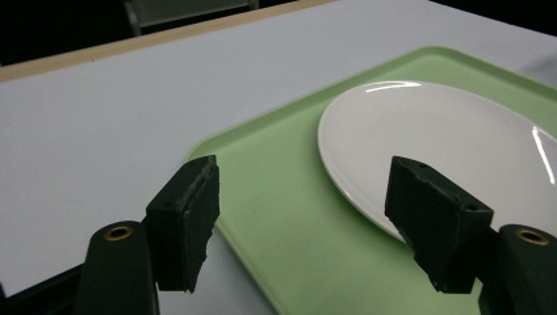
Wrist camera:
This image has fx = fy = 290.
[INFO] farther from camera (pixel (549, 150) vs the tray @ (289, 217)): pixel (549, 150)
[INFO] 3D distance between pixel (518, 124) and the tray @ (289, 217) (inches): 9.4
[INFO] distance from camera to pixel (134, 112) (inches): 11.4
